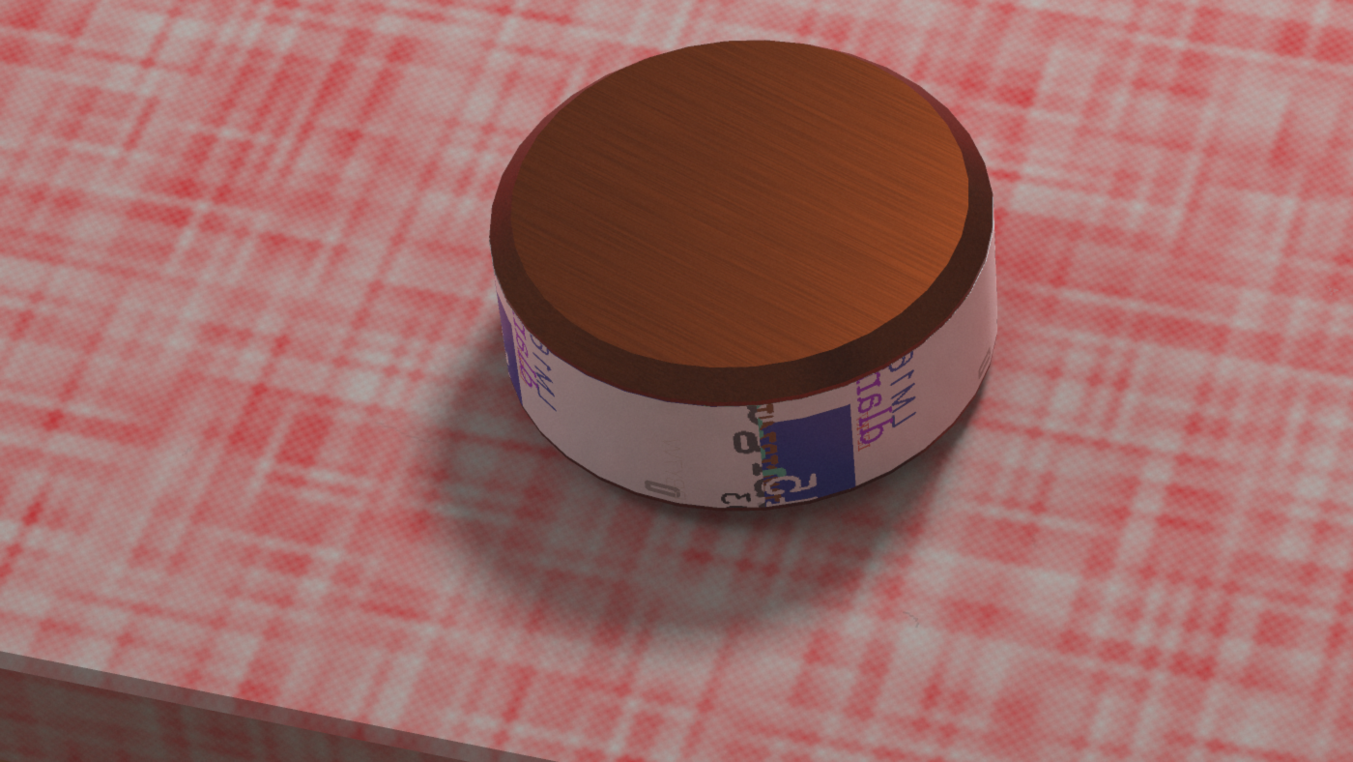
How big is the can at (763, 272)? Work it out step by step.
Physical span ≈ 8.3 cm
Opposite edges: (499, 310), (994, 240)
Apparent span = √((994 - 499)² + (310 - 240)²) = 500 px
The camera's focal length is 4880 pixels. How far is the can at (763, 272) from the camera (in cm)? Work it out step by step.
Depth = focal length × physical span / apparent span = 4880 × 8.3 / 500 = 81.0 cm
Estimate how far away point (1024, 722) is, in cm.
78.3
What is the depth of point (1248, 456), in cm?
81.8
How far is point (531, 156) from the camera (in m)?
0.829
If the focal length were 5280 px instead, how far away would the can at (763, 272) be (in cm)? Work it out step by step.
Depth = focal length × physical span / apparent span = 5280 × 8.3 / 500 = 87.6 cm
